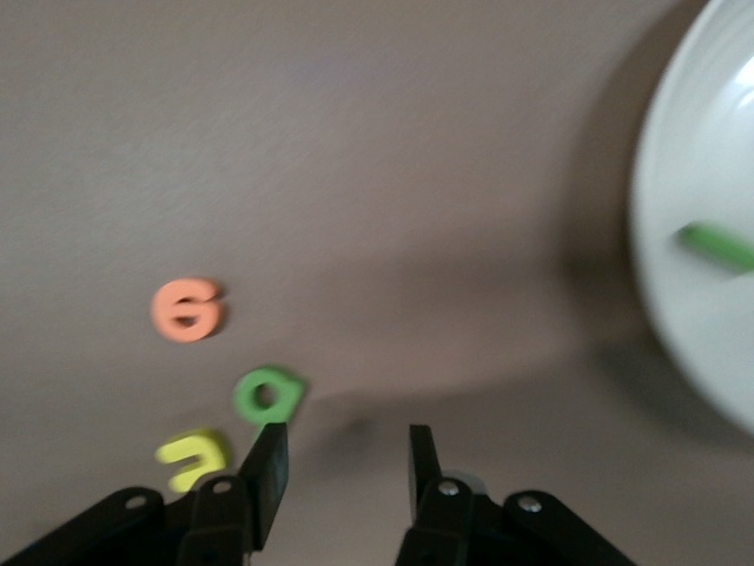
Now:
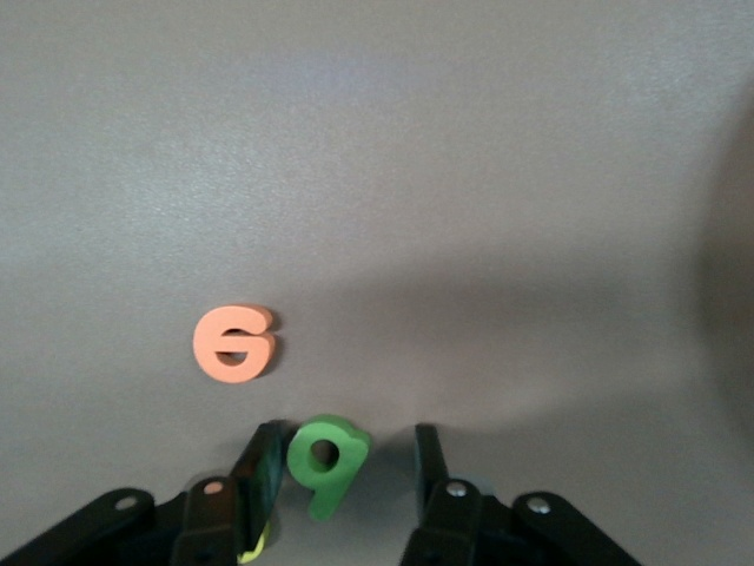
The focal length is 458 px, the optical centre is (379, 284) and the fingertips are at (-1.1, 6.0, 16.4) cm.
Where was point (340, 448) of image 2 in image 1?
[277, 390]
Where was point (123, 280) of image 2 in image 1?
[91, 262]
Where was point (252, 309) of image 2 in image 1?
[200, 281]
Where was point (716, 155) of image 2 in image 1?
[573, 138]
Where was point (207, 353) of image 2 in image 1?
[164, 319]
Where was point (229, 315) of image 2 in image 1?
[180, 287]
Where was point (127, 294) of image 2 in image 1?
[96, 274]
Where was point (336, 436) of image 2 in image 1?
[273, 381]
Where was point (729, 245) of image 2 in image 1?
[584, 217]
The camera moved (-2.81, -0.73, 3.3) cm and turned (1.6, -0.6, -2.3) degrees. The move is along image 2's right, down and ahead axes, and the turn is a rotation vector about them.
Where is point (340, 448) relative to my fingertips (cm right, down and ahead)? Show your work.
In image 1: (277, 390)
Lens distortion: small
Corrected for the turn = (277, 390) rotated by (-1.6, 0.6, 2.3) degrees = (277, 399)
Shift in x = 277 − 340 = -63 px
Pixels from centre = 277 − 379 = -102 px
Depth = (focal length × move right − pixels from centre × move ahead) / shift = (458 × (-2.81) − (-102) × 3.3) / (-63) = (-1286.98 − (-336.6)) / (-63) = -950.38 / (-63) = 15.1 cm
Right of the camera = (x − centre x) × depth / focal length = (340 − 379) × 15.1 / 458 = -1.3 cm
Down from the camera = (y − centre y) × depth / focal length = (448 − 284) × 15.1 / 458 = 5.4 cm
From the fingertips = (right, down, depth) − fingertips = (-1.3, 5.4, 15.1) − (-1.1, 6.0, 16.4) = (-0.2, -0.6, -1.3) cm
Would closing now pinch that exact spot? yes
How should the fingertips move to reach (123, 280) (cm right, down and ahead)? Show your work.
In image 1: (91, 262)
Lens distortion: small
Corrected for the turn = (91, 262) rotated by (-1.6, 0.6, 2.3) degrees = (99, 264)
Shift in x = 99 − 123 = -24 px
Pixels from centre = 99 − 379 = -280 px
Depth = (focal length × move right − pixels from centre × move ahead) / shift = (458 × (-2.81) − (-280) × 3.3) / (-24) = (-1286.98 − (-924)) / (-24) = -362.98 / (-24) = 15.1 cm
Right of the camera = (x − centre x) × depth / focal length = (123 − 379) × 15.1 / 458 = -8.4 cm
Down from the camera = (y − centre y) × depth / focal length = (280 − 284) × 15.1 / 458 = -0.1 cm
From the fingertips = (right, down, depth) − fingertips = (-8.4, -0.1, 15.1) − (-1.1, 6.0, 16.4) = (-7.3, -6.1, -1.3) cm
Would closing now pinch that exact spot? no
